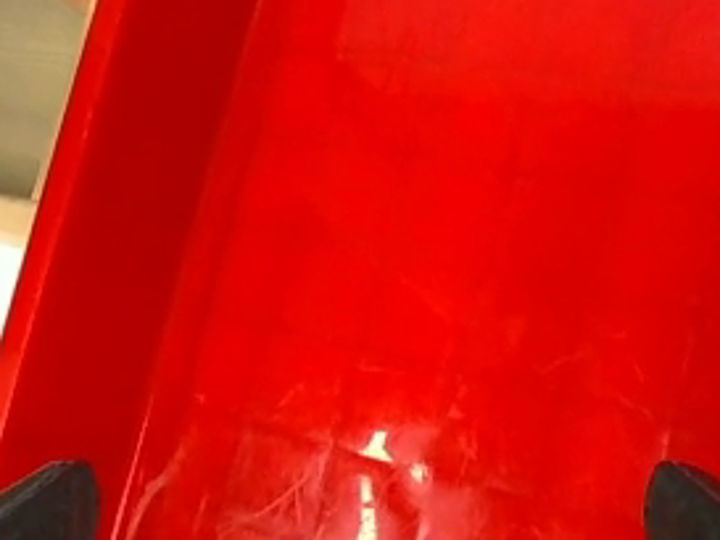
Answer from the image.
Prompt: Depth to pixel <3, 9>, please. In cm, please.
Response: 50.2

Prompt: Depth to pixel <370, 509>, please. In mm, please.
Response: 382

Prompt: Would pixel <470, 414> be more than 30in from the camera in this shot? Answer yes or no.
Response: No

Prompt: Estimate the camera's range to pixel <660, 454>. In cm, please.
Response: 34.9

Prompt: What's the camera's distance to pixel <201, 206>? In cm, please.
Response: 43.5

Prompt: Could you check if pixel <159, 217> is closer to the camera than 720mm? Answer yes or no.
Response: Yes

